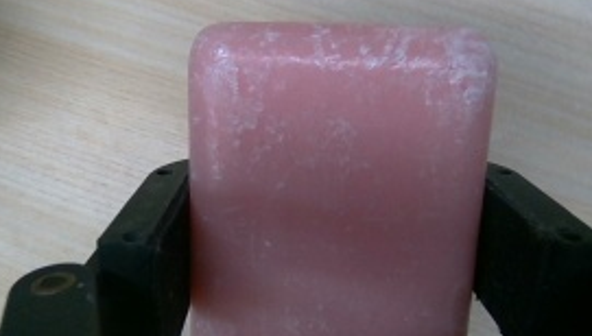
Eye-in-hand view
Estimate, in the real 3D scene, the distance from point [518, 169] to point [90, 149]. approx 13.0 cm
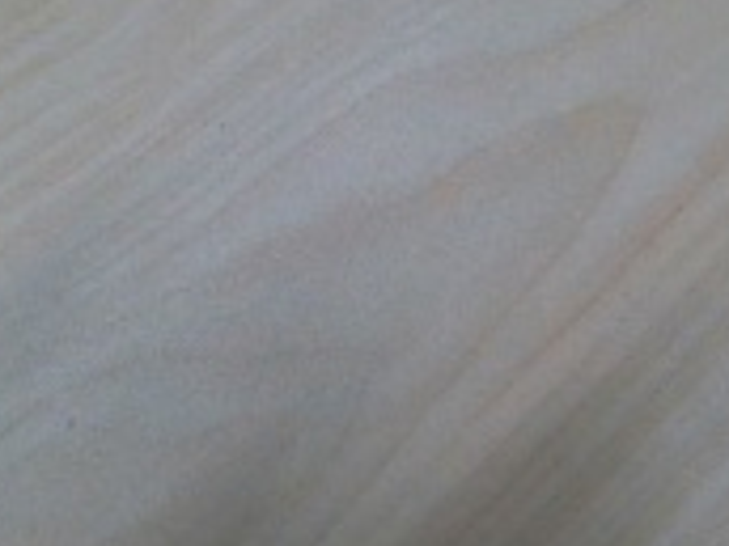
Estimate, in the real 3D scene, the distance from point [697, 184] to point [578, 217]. approx 1.9 cm
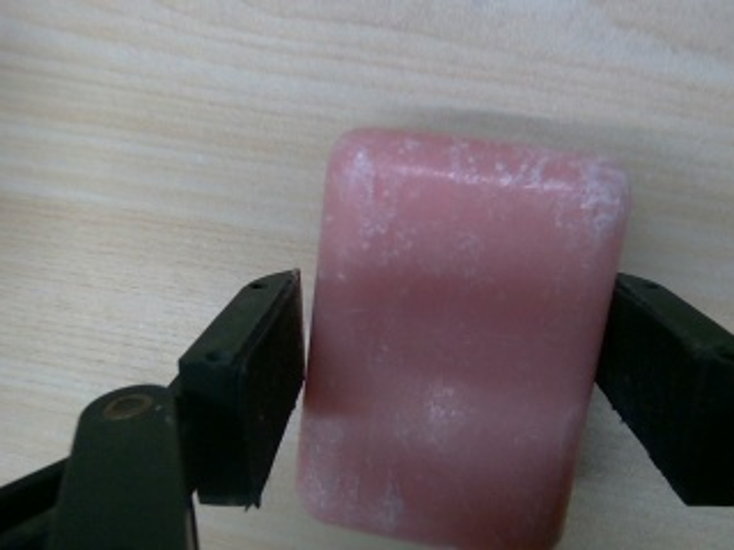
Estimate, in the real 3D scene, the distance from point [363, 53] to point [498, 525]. approx 9.7 cm
